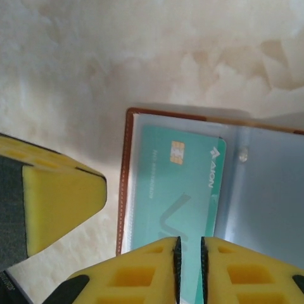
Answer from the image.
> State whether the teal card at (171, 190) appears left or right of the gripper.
left
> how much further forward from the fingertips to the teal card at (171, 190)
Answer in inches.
1.8 inches
